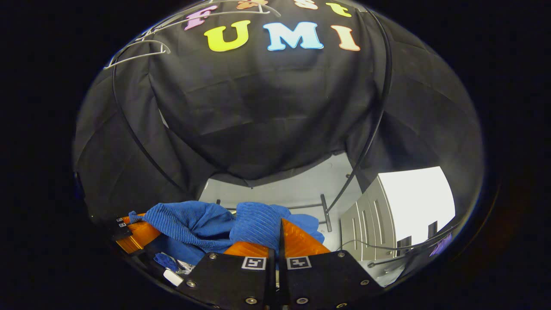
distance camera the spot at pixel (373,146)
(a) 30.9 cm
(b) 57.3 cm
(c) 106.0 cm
c
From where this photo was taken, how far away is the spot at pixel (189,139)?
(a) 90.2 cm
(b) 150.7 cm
a
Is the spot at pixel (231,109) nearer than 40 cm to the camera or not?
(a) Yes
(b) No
b
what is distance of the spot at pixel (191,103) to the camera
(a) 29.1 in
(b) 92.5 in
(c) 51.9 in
a
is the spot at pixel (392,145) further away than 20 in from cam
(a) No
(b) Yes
b
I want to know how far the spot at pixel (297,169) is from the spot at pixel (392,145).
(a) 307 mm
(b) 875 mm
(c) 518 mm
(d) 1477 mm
b
